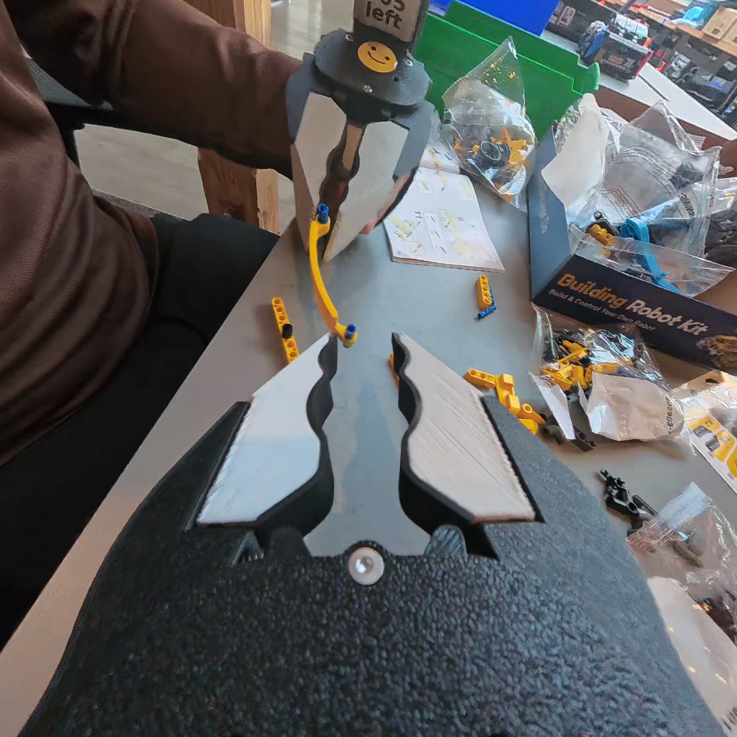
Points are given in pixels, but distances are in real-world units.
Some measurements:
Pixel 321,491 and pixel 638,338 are 337mm apart.
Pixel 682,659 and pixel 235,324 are 307mm apart.
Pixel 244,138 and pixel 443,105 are 374mm apart.
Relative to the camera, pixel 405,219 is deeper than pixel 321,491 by 264mm.
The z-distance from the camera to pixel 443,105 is 505mm.
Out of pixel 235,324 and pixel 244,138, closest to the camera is pixel 235,324.
